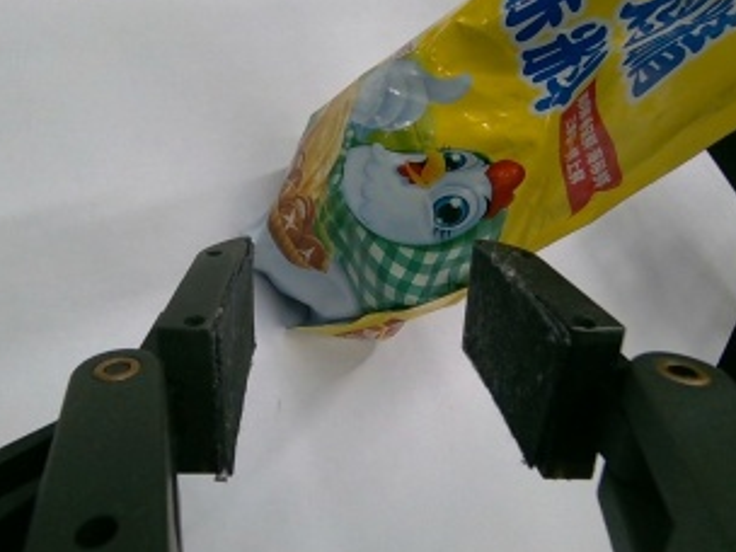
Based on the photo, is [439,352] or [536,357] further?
[439,352]

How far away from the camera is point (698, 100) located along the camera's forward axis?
10.1cm

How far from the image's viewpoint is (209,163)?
201mm

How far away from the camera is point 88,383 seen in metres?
0.065

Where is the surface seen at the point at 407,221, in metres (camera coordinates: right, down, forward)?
(0.011, -0.016, 0.158)

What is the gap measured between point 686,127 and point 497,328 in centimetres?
4.8

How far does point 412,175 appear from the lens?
0.160m

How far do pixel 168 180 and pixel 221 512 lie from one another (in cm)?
11.6

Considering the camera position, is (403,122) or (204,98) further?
(204,98)

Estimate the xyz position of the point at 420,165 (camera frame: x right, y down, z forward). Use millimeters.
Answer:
(15, -33, 159)

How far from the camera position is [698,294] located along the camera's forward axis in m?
0.443

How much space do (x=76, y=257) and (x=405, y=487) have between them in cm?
14.4

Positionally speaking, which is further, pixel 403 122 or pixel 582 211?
pixel 403 122

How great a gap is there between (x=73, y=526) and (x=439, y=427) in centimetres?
19.0

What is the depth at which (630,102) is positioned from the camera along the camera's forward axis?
0.381ft

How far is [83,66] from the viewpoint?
18.3 centimetres

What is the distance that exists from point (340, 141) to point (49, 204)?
97mm

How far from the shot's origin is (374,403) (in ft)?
0.679

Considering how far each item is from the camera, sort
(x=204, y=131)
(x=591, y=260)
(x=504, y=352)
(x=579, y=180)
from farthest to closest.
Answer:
1. (x=591, y=260)
2. (x=204, y=131)
3. (x=579, y=180)
4. (x=504, y=352)

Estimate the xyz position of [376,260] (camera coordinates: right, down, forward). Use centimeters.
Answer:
(0.2, -0.5, 16.2)

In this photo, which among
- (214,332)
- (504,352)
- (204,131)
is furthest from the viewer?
(204,131)

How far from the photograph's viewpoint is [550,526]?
244 millimetres

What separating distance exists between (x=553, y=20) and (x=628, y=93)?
0.152 ft
